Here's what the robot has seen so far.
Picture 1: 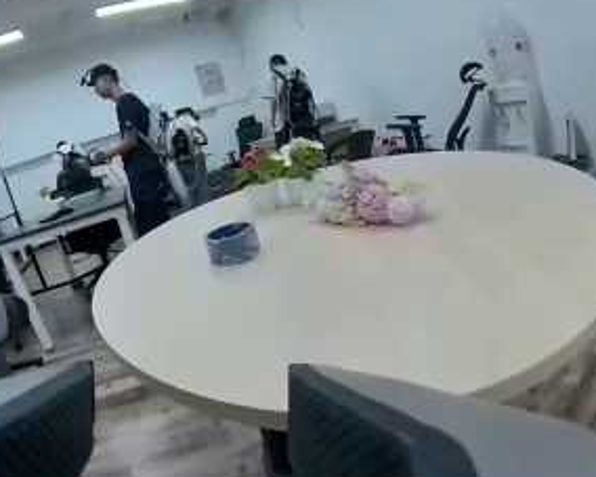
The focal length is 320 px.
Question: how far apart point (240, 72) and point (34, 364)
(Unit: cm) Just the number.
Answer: 567.8

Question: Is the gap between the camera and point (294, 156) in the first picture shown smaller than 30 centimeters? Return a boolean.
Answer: False

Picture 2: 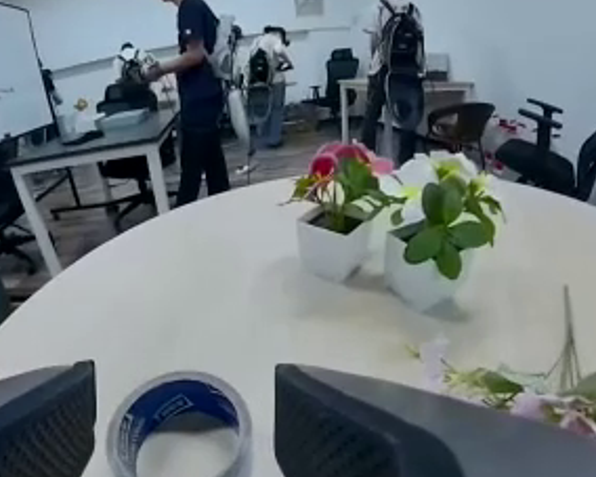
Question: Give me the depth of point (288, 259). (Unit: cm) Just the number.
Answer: 43.2

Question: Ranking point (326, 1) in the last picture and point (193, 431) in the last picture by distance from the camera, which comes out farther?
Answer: point (326, 1) in the last picture

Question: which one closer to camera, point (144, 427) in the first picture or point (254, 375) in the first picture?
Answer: point (254, 375) in the first picture

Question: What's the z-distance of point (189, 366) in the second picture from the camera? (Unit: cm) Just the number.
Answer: 27.4

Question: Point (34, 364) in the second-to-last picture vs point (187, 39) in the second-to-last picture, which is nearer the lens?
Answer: point (34, 364) in the second-to-last picture

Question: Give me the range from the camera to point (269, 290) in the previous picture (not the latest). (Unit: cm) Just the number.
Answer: 42.8

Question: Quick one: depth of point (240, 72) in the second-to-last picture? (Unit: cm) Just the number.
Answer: 547.0

